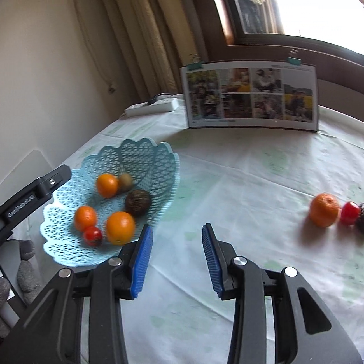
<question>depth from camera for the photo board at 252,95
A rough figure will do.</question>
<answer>~29 centimeters</answer>
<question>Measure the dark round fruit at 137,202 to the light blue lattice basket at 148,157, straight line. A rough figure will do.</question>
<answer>~8 centimeters</answer>
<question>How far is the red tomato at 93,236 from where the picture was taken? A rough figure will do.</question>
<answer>~19 centimeters</answer>
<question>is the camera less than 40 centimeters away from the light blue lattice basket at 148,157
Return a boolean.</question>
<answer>true</answer>
